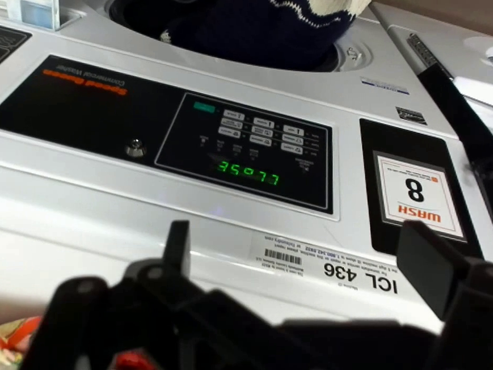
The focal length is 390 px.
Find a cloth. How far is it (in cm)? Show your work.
Position in the image: (272, 33)
Opposite edges: (161, 35), (341, 35)
Span in pixels = 341 - 161 = 180 px
True span ≈ 38.4 cm
Distance from the camera = focal length * true span / span in pixels = 390 * 38.4 / 180 = 83.2 cm
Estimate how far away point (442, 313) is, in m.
0.133
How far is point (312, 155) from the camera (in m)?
0.413
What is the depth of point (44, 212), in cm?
31.4
